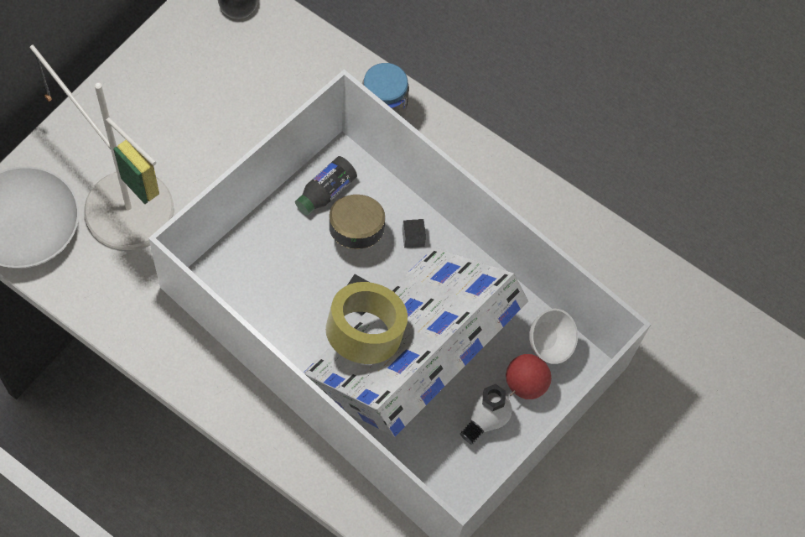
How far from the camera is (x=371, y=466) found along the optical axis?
1.984m

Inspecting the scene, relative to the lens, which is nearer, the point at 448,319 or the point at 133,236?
the point at 448,319

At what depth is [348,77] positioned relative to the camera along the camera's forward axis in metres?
2.134

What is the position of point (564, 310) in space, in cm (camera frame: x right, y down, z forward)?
(24.7, 6.4, 214.8)

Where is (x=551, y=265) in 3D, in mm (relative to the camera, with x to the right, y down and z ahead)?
(219, -4, 2075)

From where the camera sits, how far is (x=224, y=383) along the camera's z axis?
2.096m

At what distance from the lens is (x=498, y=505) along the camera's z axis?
6.679ft

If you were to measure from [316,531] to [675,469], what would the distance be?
979 mm

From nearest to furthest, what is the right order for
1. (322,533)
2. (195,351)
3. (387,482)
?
(387,482) → (195,351) → (322,533)

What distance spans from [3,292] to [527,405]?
1042 mm

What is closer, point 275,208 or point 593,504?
point 593,504

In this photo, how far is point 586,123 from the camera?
328.2cm

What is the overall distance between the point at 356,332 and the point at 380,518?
282mm

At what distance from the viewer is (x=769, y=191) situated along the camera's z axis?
323.4 centimetres

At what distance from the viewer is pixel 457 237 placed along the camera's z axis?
2218 mm

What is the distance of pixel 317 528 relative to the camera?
2842 millimetres

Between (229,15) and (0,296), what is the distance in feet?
2.263

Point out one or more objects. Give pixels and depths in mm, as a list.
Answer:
- block (413,233): 2180 mm
- nut (496,391): 2042 mm
